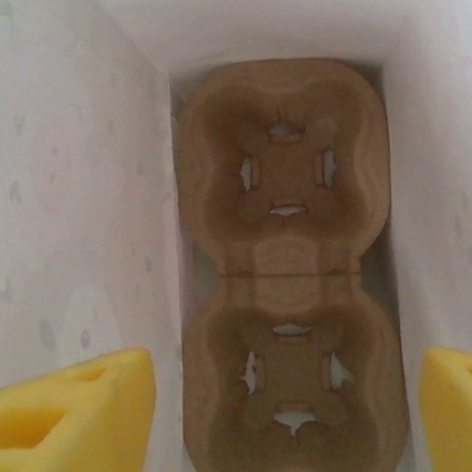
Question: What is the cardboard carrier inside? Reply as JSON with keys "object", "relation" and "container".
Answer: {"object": "cardboard carrier", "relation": "in", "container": "white container"}

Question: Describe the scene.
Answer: A brown moulded cardboard carrier with two cup holders lies at the bottom of a white container with pale walls. Both of its cup holders are empty. Yellow gripper fingers show at the lower left and lower right edges.

Question: how far away is the brown two-cup cardboard carrier @ (285, 278) from the camera in this shot
A rough figure will do. Don't use digits.
Answer: twenty-five centimetres

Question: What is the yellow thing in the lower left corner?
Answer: It is one of the gripper's yellow fingers.

